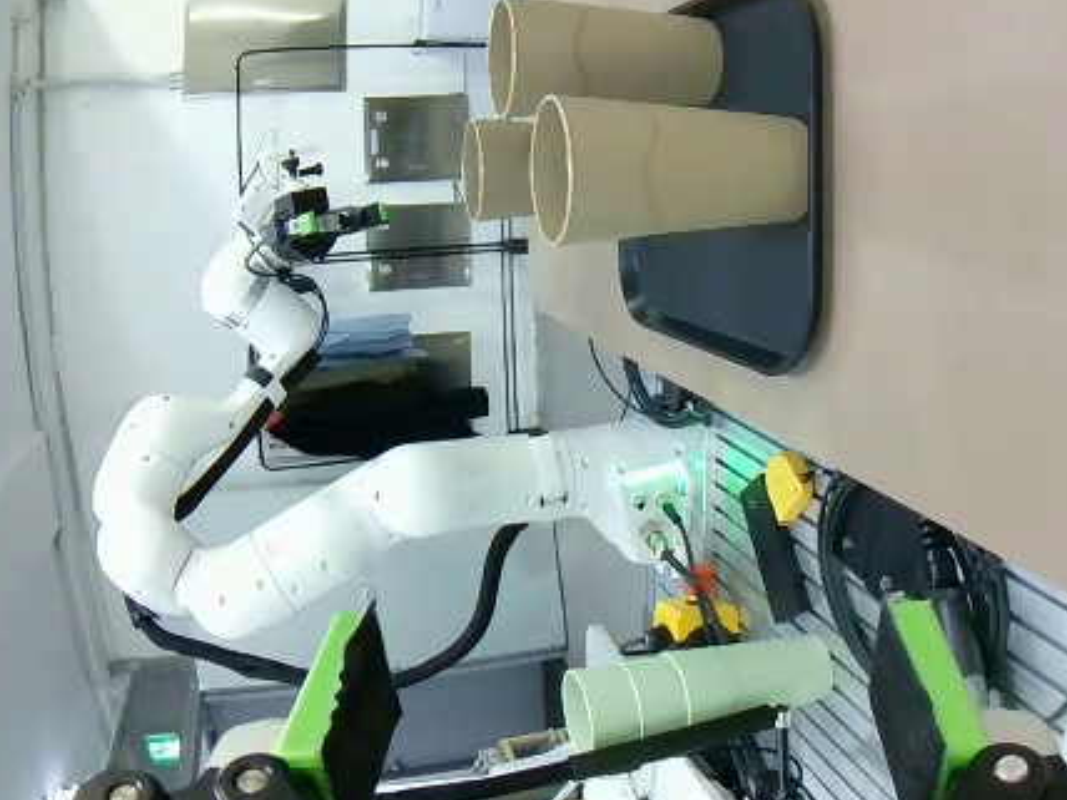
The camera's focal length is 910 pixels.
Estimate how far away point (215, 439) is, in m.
1.083
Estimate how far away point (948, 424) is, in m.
0.441
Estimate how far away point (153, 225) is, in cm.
382.1
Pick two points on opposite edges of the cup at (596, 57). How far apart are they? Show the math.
Actual span ≈ 16.8 cm
Endpoints: (489, 57), (721, 57)
Span in pixels = 721 − 489 = 232 px
